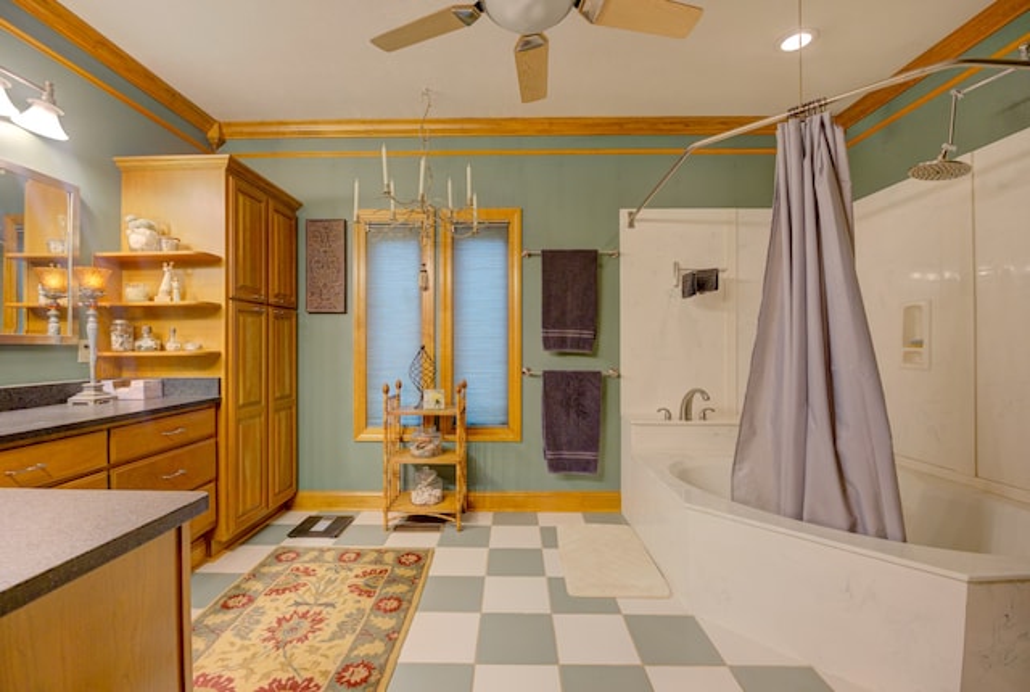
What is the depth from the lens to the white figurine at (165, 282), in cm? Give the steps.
Opposite edges: (164, 262), (163, 302)
True size parallel to the image plane ≈ 19.7 cm
Apparent size = √((164 − 163)² + (302 − 262)²) = 40 px
Focal length ≈ 460 px
Depth = focal length × true size ÷ apparent size = 460 × 19.7 ÷ 40 = 226.6 cm
